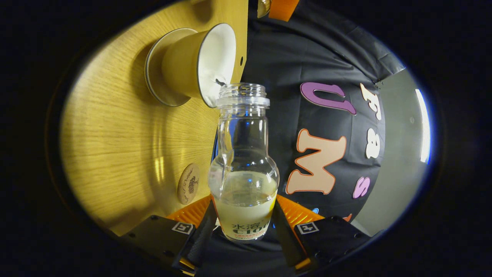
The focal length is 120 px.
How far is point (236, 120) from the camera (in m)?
0.086
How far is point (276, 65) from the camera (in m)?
0.577
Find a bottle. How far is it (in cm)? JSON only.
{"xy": [243, 172], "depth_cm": 8.8}
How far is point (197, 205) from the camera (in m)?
0.102
